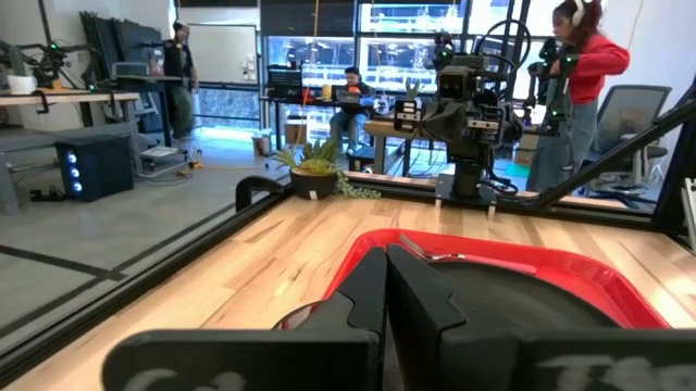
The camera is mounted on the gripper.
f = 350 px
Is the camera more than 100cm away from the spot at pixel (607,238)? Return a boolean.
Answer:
false
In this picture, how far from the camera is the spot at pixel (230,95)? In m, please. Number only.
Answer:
4.348
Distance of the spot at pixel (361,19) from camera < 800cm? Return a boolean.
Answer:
true
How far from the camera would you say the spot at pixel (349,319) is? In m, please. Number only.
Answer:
0.062
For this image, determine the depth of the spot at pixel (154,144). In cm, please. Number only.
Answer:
360.7
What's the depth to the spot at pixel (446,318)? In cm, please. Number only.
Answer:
6.3
